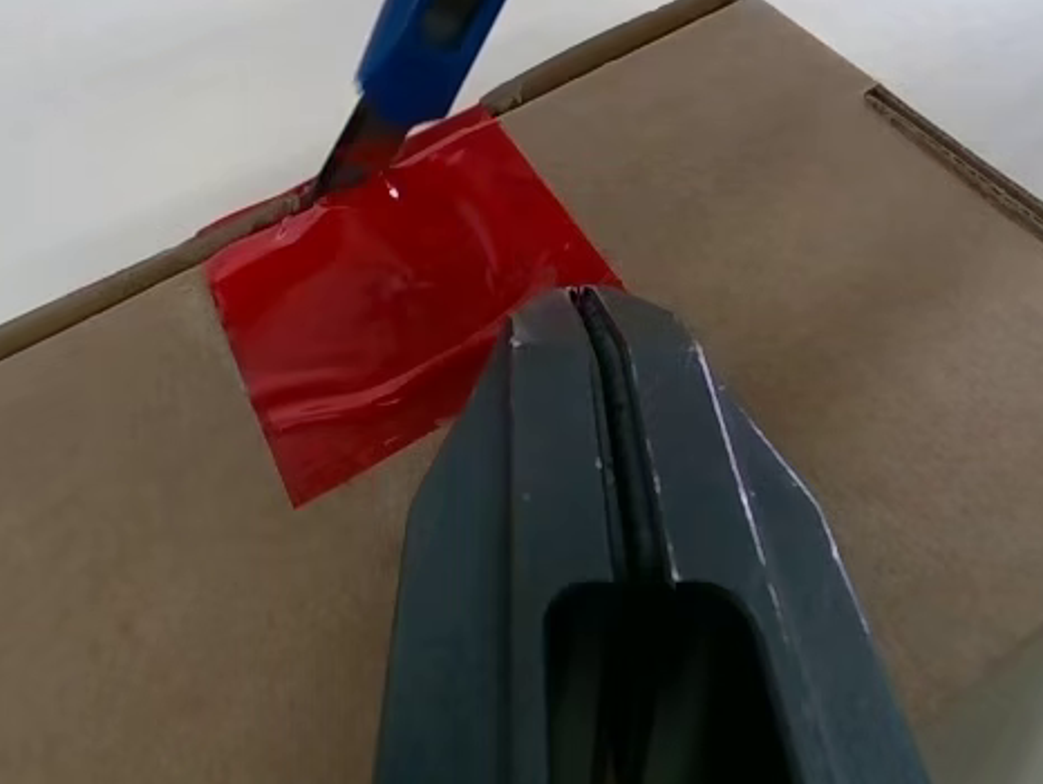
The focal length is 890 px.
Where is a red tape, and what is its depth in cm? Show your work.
Location: (363, 310)
Opposite edges: (246, 388), (558, 203)
Span in the image = √((558 − 246)² + (388 − 203)²) = 363 px
True span ≈ 4.7 cm
Depth = focal length × true span / span in the image = 890 × 4.7 / 363 = 11.5 cm
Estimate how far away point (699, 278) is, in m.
0.113
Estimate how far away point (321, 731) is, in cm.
8.0
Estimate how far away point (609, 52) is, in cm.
14.2
